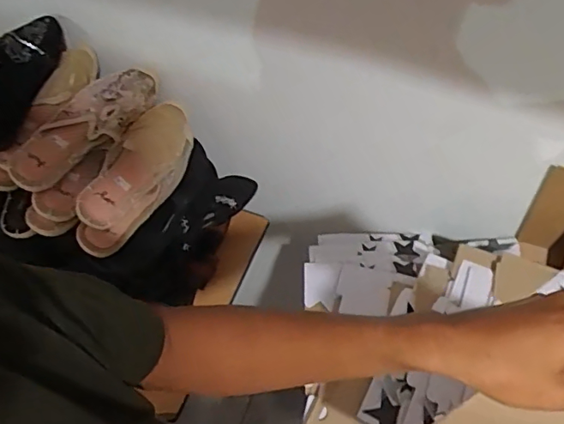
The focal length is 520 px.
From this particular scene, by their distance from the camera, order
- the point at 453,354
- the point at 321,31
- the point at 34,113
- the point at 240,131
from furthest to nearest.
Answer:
the point at 240,131 → the point at 34,113 → the point at 321,31 → the point at 453,354

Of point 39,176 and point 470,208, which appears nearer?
point 39,176

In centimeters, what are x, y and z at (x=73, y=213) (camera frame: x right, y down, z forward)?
(-29.8, 0.2, 74.0)

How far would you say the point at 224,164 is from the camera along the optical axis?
3.391 feet

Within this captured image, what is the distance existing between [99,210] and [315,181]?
418 millimetres

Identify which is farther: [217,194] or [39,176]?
[217,194]

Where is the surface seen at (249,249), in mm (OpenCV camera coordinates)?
(-62, 72, 1006)

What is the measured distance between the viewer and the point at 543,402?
323 millimetres

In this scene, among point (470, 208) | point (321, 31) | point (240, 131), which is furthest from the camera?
point (240, 131)

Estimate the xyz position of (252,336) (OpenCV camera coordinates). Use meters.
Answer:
(-0.023, 0.098, 0.409)

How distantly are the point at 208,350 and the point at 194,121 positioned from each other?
623 mm

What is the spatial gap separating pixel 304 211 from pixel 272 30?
0.423m

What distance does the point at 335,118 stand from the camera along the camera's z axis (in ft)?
2.828

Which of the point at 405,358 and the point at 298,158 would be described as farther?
the point at 298,158

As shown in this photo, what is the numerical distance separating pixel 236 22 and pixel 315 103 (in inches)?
7.78

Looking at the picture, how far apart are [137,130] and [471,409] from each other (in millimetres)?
579

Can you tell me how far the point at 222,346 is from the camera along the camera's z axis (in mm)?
417

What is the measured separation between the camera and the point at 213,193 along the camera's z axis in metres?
0.961

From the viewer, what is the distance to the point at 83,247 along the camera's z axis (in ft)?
2.409

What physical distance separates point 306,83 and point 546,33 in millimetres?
346

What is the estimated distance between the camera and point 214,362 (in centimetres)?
42.2

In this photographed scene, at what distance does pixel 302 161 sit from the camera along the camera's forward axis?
971mm

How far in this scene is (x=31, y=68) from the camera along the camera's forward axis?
0.781m
